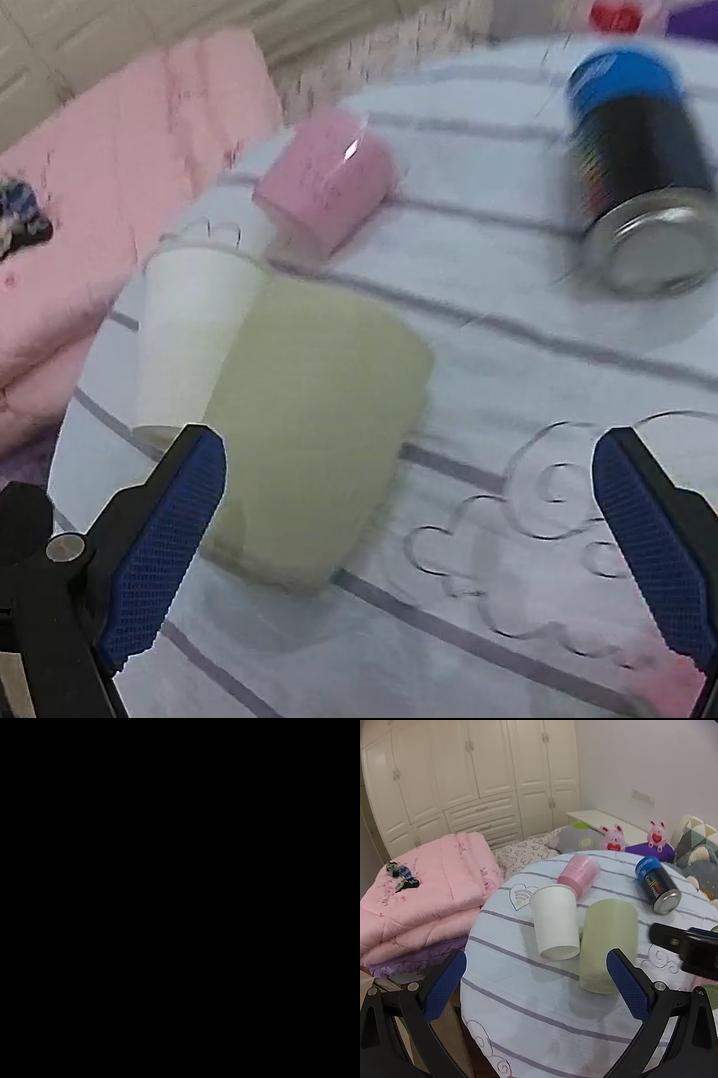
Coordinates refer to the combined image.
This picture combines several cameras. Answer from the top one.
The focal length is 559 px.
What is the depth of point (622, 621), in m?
0.155
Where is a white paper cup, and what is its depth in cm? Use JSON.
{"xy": [191, 330], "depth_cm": 23.1}
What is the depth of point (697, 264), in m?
0.205
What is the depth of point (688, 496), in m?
0.084
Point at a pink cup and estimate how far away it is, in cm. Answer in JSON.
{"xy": [327, 186], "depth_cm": 28.2}
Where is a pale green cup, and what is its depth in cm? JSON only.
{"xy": [318, 429], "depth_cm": 17.9}
